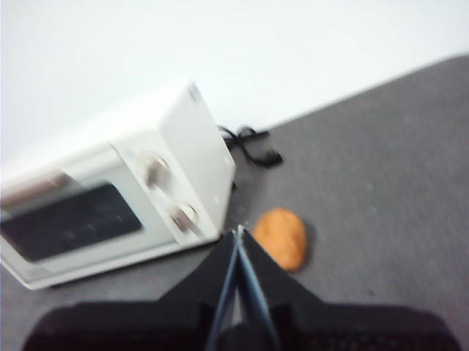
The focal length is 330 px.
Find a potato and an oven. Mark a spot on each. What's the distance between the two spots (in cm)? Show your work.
Potato: at (285, 238), depth: about 37.2 cm
Oven: at (111, 204), depth: about 45.0 cm
Offset in the image plane: about 22.9 cm
Depth offset = 45.0 - 37.2 = 7.8 cm
Total distance = sqrt(offset in the image plane^2 + depth offset^2) = sqrt(22.9^2 + 7.8^2) = 24.2 cm
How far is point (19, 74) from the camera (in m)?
0.768
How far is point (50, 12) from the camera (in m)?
0.703
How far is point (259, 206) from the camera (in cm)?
53.1
